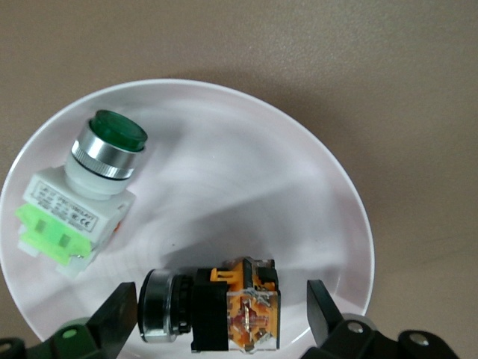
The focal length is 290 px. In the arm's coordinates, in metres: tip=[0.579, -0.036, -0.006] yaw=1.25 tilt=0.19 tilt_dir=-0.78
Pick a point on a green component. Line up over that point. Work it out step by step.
Green component: at (47, 235)
Where the gripper would land: (221, 285)
Offset right in the image ≈ -0.073 m
Offset up in the image ≈ 0.045 m
Image right, in the arm's axes = (cos(yaw), sin(yaw)) = (cos(1.25), sin(1.25)) = (0.315, 0.949)
Image up, in the arm's axes = (-sin(yaw), cos(yaw)) = (-0.949, 0.315)
Move = offset right × image right + offset up × image up = -0.073 × (0.315, 0.949) + 0.045 × (-0.949, 0.315) = (-0.066, -0.055) m
Goal = tip + move = (0.579, -0.036) + (-0.066, -0.055) = (0.513, -0.091) m
Distance to move = √((-0.066)² + (-0.055)²) = 0.086 m
Lined up before the move (within 0.02 m)? 0.086 ≥ 0.02, so no
